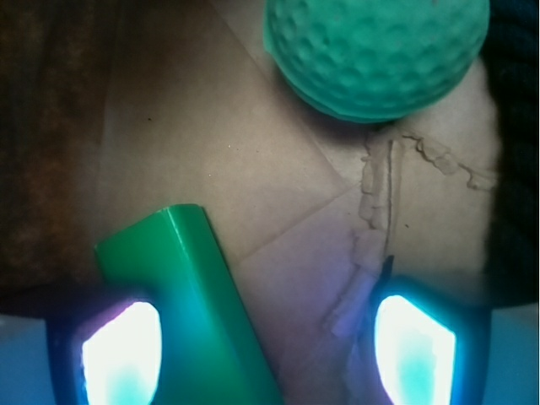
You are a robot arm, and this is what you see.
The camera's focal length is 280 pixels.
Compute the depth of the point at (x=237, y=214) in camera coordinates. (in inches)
4.5 in.
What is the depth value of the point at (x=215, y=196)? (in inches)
4.5 in.
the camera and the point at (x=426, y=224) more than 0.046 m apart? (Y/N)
Y.
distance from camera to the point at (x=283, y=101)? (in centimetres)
10.8 cm.
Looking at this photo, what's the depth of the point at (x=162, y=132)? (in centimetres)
11.9 cm.
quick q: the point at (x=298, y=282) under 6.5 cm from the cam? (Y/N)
N.
